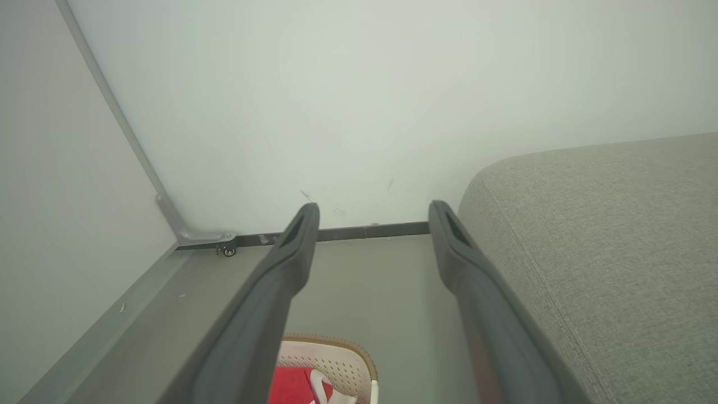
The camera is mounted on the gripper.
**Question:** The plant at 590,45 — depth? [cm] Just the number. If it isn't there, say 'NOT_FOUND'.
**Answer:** NOT_FOUND

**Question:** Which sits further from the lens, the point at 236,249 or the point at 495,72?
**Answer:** point at 236,249

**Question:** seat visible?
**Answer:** Yes.

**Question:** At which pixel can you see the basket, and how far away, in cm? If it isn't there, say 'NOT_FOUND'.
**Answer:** 331,354, 48.5 centimeters

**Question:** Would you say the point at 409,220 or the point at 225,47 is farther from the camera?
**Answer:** point at 409,220

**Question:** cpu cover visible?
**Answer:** No.

